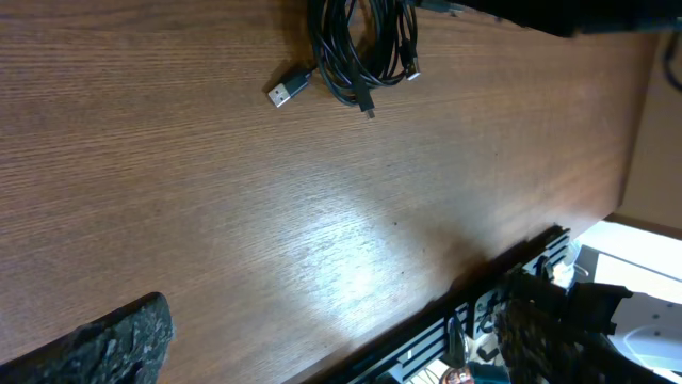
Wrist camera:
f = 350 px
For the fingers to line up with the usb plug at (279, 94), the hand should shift 4 cm left.
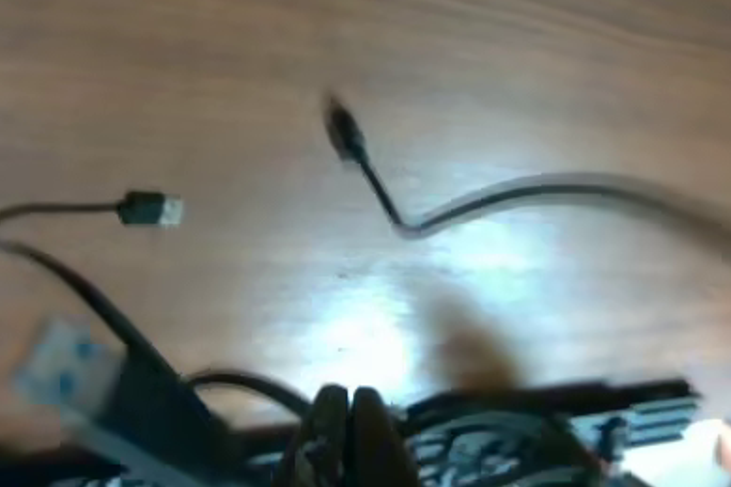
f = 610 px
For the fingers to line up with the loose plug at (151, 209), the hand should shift 12 cm left.
